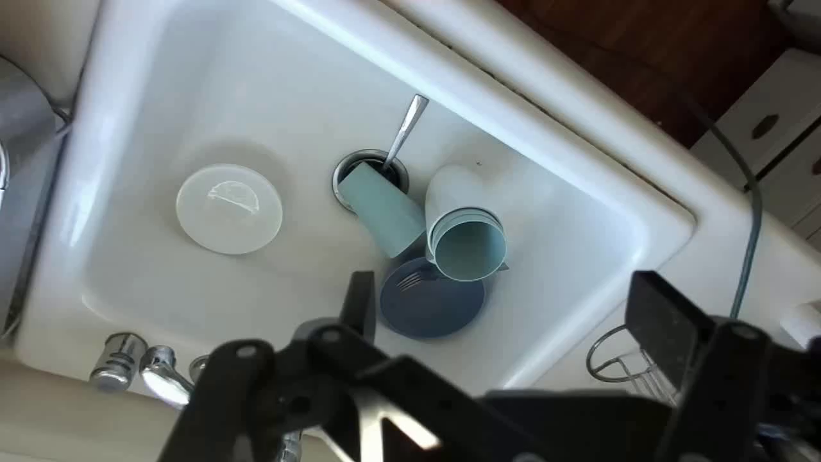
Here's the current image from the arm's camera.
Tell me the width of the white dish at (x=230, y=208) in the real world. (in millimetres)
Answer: 139 mm
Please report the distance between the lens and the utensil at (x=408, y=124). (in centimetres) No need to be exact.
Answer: 65 cm
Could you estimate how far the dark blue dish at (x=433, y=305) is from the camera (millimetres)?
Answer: 808 mm
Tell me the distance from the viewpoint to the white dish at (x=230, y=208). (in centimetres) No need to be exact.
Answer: 67 cm
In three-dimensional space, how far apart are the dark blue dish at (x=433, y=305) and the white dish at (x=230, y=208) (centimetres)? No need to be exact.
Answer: 36 cm
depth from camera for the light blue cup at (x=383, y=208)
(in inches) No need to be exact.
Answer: 26 in
